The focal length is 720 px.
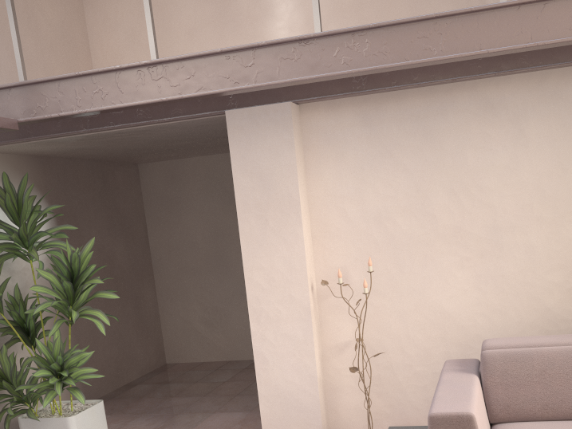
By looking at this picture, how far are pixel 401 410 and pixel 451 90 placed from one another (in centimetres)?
190

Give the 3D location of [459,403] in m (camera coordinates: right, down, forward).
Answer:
(0.70, 0.75, 2.82)

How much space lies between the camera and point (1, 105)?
4263mm

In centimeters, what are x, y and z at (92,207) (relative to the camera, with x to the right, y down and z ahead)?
(-169, -4, 656)

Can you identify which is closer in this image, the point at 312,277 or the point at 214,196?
the point at 312,277

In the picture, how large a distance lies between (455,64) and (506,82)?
0.98 feet

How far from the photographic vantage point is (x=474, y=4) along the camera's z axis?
5992 millimetres

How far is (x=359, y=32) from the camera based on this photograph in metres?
3.70

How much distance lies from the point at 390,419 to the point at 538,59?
2.22 meters

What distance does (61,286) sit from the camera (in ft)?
15.2

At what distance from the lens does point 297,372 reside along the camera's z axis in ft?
14.4

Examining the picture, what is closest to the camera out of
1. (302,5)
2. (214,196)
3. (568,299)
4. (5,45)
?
(568,299)

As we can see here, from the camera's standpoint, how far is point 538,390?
10.2 feet

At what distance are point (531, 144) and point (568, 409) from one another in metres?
1.65

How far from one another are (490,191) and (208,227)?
3.64 metres

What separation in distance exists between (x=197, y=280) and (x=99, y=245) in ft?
3.79

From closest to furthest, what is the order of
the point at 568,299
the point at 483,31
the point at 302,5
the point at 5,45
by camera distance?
the point at 483,31
the point at 568,299
the point at 5,45
the point at 302,5

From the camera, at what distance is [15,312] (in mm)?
4815

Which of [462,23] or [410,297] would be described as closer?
[462,23]

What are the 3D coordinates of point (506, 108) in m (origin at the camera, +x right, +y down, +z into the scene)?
(1.23, -0.57, 4.19)

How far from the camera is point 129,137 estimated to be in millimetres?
5281

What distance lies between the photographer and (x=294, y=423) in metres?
4.39

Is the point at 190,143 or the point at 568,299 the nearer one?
the point at 568,299
